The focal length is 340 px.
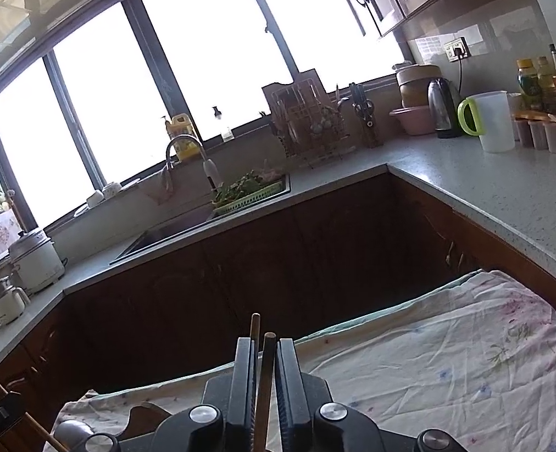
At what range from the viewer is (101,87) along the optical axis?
1724 mm

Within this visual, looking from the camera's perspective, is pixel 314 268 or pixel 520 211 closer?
pixel 520 211

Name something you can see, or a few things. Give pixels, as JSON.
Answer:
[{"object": "chopsticks", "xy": [264, 411]}]

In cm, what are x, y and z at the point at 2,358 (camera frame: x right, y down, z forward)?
(-96.0, 43.9, 81.9)

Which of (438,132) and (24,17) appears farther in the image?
(24,17)

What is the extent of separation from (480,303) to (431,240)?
20.84 inches

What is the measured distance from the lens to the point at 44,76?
165.6 centimetres

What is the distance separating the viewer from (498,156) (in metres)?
0.747

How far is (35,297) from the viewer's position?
1361mm

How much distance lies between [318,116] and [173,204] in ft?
2.789

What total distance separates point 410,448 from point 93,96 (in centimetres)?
220.4

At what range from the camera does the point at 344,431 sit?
0.212ft

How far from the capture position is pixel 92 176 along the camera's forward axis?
72.97 inches

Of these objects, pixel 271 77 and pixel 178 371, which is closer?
pixel 178 371

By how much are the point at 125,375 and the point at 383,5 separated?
197.9 centimetres

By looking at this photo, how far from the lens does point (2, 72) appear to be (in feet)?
5.186

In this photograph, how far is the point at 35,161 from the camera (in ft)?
5.985

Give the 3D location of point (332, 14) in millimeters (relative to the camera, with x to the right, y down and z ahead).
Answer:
(311, -1173, 1590)
